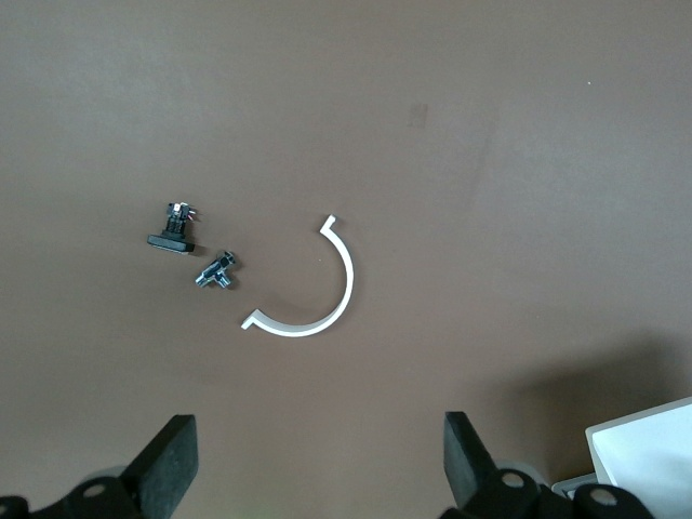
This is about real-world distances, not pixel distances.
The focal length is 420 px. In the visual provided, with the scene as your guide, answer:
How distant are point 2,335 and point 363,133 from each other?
584mm

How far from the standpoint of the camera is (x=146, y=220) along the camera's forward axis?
1.828 ft

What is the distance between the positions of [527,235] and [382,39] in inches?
12.08

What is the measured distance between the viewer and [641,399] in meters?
0.59

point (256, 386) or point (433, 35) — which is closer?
point (433, 35)

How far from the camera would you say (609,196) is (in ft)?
1.75

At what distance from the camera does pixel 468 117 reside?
52.1cm

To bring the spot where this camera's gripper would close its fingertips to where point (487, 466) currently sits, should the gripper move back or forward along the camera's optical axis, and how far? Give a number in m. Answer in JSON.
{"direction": "back", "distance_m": 0.050}

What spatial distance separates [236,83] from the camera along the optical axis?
0.52m

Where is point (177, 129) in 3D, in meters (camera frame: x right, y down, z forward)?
(-0.219, -0.173, 0.533)

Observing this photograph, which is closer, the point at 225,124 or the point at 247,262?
the point at 225,124

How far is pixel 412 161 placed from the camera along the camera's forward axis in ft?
1.75

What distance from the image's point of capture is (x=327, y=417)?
0.61 metres

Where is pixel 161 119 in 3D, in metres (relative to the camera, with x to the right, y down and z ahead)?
(-0.240, -0.185, 0.532)

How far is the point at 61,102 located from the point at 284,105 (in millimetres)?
287

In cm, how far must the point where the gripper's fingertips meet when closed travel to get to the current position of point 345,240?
40.2

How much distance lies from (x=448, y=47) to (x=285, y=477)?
0.64 m

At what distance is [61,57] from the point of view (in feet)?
1.71

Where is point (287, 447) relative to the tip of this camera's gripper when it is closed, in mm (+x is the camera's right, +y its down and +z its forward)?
(-82, 209, 454)

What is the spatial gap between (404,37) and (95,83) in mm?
391

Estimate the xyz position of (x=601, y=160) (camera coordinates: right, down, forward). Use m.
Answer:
(0.319, -0.131, 0.526)

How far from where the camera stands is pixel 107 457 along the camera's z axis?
2.071ft

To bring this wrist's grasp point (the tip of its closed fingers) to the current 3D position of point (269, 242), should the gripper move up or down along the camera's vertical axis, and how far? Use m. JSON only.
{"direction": "up", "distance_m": 0.091}

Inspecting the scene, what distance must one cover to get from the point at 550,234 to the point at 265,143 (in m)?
0.39
